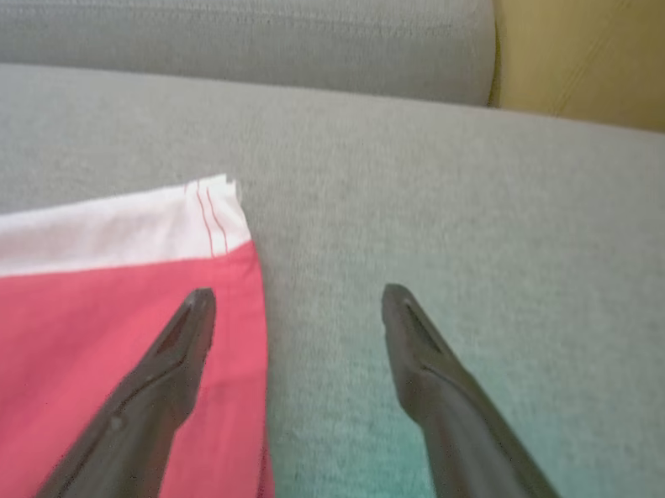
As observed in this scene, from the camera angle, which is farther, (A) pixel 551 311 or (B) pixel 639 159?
(B) pixel 639 159

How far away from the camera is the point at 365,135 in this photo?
21.6 cm

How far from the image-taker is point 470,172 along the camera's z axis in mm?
204

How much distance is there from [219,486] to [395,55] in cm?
35.9

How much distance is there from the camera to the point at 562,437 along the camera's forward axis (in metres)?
0.13

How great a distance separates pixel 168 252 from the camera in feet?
0.49

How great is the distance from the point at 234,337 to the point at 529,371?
100 mm

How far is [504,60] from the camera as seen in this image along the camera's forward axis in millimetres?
415

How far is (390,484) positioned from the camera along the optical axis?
120mm

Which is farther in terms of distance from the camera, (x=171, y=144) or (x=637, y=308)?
(x=171, y=144)

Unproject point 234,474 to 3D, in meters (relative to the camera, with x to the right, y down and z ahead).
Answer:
(-0.027, 0.063, 0.110)

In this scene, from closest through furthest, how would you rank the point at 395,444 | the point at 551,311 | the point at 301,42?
the point at 395,444, the point at 551,311, the point at 301,42

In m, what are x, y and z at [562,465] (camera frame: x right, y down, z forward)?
(0.070, 0.066, 0.129)

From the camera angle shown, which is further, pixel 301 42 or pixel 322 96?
pixel 301 42

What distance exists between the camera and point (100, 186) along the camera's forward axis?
0.18 metres

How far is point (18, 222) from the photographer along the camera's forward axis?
146mm

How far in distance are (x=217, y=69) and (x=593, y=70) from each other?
0.30 meters

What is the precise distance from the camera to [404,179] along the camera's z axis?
196 mm

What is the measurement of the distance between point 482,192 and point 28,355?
19.0cm

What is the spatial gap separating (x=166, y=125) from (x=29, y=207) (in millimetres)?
76

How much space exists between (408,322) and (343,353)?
0.05 meters

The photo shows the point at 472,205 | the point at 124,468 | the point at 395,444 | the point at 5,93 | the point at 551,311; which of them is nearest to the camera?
the point at 124,468

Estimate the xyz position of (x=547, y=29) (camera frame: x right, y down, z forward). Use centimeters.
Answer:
(17.3, -17.7, 35.3)
